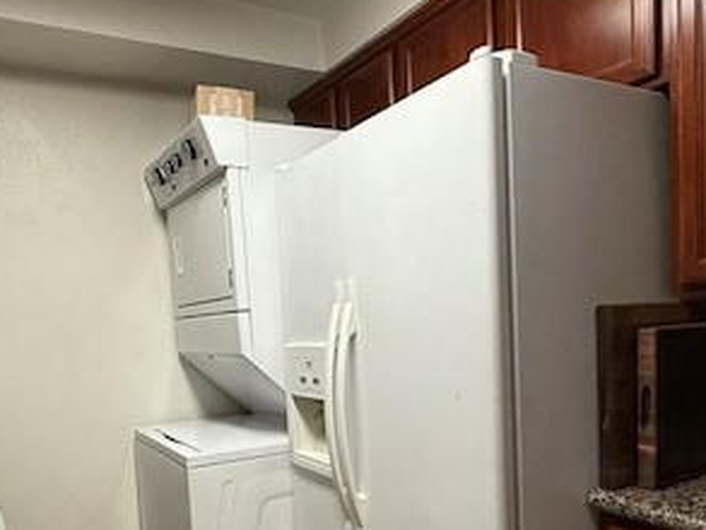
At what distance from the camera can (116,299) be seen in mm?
2464

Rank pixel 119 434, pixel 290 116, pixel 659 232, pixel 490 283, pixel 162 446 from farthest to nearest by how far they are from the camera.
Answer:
1. pixel 290 116
2. pixel 119 434
3. pixel 162 446
4. pixel 659 232
5. pixel 490 283

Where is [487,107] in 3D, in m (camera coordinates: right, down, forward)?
(0.24, -0.28, 1.24)

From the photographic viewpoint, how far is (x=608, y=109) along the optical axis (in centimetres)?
141

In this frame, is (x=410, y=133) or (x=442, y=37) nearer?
(x=410, y=133)

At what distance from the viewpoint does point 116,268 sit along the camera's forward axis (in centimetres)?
248

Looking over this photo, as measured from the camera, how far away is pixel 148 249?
2551 millimetres

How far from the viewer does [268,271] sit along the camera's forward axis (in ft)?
6.83

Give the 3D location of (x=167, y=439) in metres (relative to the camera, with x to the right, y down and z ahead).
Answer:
(-0.66, 0.62, 2.09)

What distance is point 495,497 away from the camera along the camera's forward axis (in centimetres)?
119

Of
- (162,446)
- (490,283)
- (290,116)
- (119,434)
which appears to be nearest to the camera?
(490,283)

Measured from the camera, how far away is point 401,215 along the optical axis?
4.72 feet

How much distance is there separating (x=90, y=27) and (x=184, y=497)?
5.16 ft

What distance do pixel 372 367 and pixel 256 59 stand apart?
1.48 metres

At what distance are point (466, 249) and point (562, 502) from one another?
0.56 metres

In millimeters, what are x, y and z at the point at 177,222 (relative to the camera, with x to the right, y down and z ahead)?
(-693, -145, 2448)

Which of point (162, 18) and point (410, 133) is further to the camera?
point (162, 18)

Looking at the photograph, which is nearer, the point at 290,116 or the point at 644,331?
the point at 644,331

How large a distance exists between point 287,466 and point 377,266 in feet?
2.72

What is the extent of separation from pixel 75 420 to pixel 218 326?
75 centimetres

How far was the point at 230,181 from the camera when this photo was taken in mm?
2081

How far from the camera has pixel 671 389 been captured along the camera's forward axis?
135 centimetres

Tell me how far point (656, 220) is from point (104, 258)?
1932mm
